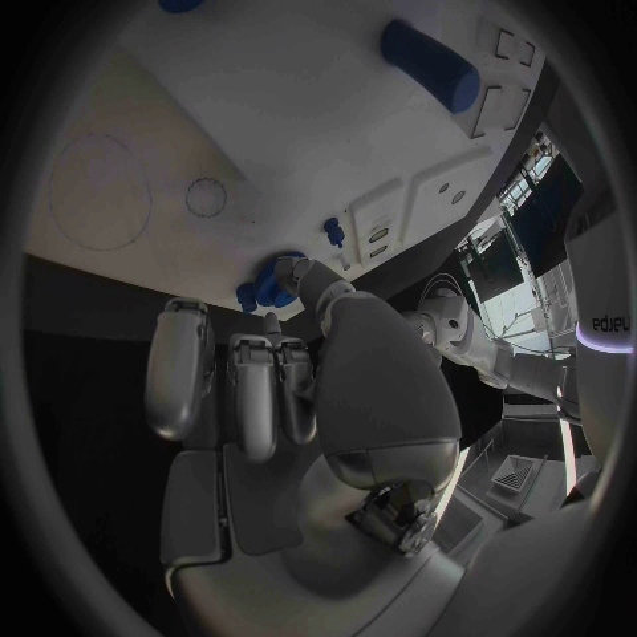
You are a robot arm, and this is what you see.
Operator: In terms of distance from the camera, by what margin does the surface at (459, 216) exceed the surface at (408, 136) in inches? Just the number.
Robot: 5.4
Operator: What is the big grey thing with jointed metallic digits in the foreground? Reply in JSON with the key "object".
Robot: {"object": "robot hand"}
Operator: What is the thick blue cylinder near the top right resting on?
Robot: A pale tabletop
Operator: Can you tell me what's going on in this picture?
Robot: A grey robotic hand reaches toward a toothed blue part at the edge of a pale work table, with other blue parts lying on the table and more robot parts visible at the right.
